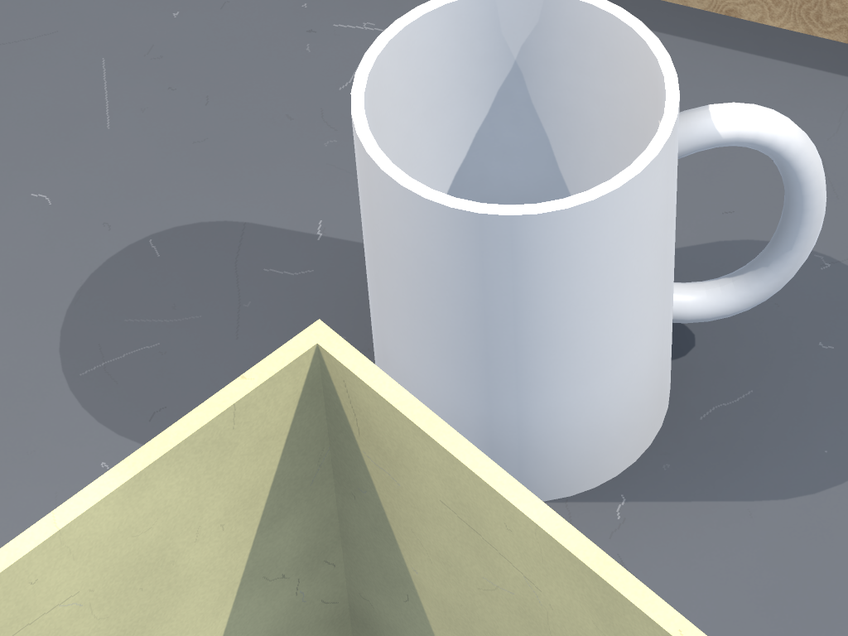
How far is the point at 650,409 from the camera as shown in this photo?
66.8 centimetres

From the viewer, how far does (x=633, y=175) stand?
597 millimetres

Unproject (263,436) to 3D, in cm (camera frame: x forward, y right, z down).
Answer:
(55.4, -3.2, 2.4)

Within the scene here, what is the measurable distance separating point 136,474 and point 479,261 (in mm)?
109

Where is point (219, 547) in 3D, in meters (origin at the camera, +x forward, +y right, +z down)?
(0.566, -0.042, 0.047)

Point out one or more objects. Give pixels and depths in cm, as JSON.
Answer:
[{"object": "mug", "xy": [553, 279], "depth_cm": 60.8}]

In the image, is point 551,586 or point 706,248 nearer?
point 551,586

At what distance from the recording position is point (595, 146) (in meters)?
0.67

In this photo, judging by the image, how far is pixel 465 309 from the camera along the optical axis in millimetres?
618

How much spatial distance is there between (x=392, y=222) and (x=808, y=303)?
0.14 metres

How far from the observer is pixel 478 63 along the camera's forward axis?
653mm

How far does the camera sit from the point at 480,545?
543 millimetres

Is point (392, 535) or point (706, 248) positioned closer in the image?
point (392, 535)

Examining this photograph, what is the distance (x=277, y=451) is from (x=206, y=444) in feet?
0.08

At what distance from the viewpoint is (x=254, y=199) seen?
0.74 meters

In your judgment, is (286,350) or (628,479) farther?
(628,479)

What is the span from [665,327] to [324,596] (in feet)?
0.36

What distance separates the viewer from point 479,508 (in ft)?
1.75
